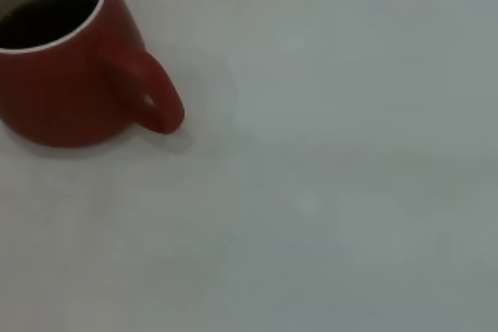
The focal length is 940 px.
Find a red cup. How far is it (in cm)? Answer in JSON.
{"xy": [72, 90], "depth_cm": 52.9}
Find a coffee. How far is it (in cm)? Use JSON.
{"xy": [38, 24], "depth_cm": 56.0}
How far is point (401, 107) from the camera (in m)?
0.597
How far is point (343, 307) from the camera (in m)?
0.531
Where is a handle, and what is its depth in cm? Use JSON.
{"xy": [154, 103], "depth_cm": 54.5}
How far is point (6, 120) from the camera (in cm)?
56.1
